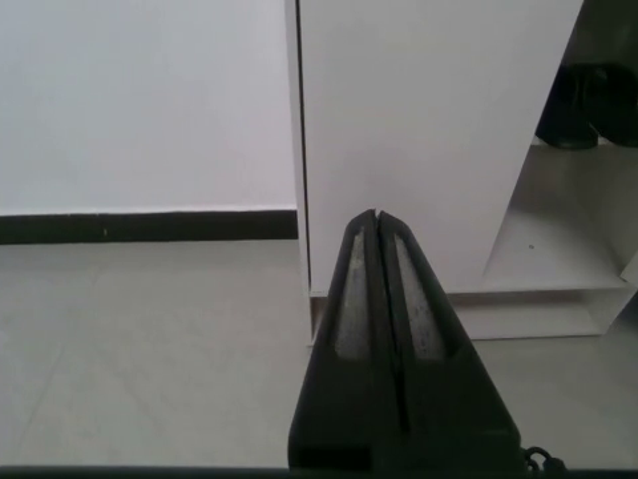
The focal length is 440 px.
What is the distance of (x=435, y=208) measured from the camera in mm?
528

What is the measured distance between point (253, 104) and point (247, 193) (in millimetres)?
186

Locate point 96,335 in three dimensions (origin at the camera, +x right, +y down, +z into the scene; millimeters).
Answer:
(-387, 168, 776)

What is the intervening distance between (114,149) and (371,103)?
21.58 inches

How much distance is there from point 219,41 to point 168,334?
489 millimetres

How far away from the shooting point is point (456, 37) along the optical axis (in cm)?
39.0

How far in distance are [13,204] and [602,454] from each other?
3.638 ft

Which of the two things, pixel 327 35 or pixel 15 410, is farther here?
pixel 15 410

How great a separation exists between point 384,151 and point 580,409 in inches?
21.42

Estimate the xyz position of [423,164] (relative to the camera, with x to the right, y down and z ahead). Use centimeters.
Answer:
(11.7, -8.4, 48.3)

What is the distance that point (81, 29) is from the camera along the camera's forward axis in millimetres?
657

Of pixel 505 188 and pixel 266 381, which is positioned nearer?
pixel 505 188

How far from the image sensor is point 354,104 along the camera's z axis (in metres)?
0.429

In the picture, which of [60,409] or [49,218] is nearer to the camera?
[60,409]

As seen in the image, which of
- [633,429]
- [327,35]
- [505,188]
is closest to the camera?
[327,35]

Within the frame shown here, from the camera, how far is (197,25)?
65.2cm

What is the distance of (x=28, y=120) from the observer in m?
0.752

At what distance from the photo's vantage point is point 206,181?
839 mm

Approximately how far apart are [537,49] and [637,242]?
40.5 cm

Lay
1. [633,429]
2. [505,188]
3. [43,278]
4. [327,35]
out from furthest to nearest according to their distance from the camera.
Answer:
[43,278] > [633,429] > [505,188] > [327,35]

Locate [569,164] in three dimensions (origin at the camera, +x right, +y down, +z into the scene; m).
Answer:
(0.481, -0.144, 0.812)

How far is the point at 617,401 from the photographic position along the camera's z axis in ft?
2.221

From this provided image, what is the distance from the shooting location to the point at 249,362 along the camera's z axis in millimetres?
732
